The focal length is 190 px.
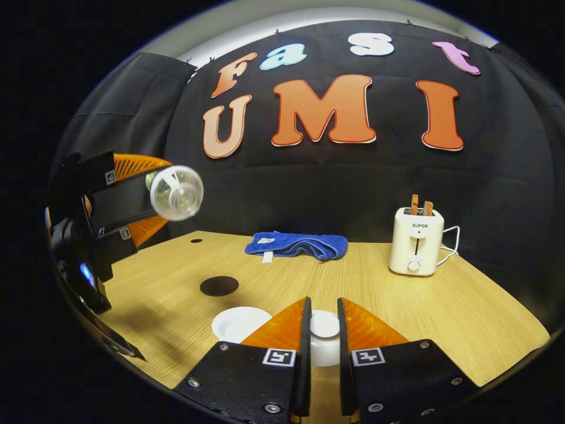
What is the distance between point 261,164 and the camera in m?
0.675

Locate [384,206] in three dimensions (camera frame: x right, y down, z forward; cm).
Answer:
(31.1, -2.1, 51.8)

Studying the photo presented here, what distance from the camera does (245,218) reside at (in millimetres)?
765

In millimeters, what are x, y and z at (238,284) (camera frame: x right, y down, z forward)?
(-106, 181, 386)

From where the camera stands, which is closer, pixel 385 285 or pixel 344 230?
pixel 385 285

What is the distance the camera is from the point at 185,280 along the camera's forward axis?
0.406 m

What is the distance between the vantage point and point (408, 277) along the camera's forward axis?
0.322 meters

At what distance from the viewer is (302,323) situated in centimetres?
10.4

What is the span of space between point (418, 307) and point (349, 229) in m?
0.400

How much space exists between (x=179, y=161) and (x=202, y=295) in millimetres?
794

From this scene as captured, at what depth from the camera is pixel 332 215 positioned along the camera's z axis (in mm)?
606

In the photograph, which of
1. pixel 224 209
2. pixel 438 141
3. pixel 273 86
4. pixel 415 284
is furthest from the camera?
pixel 224 209

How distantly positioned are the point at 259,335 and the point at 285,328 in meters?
0.018

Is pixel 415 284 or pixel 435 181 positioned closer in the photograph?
pixel 415 284

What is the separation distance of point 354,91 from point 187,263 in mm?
804

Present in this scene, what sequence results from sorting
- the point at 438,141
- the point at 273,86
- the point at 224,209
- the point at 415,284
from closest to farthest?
the point at 415,284
the point at 438,141
the point at 273,86
the point at 224,209

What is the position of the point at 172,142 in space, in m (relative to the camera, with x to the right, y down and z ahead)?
(-0.653, -0.439, 0.861)

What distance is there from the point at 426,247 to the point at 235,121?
0.792 m

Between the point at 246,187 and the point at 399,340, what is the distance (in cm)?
71.2

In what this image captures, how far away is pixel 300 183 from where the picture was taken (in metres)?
0.628

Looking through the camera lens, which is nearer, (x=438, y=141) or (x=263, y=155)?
(x=438, y=141)

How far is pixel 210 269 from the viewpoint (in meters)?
0.474

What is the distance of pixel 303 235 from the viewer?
63.6cm
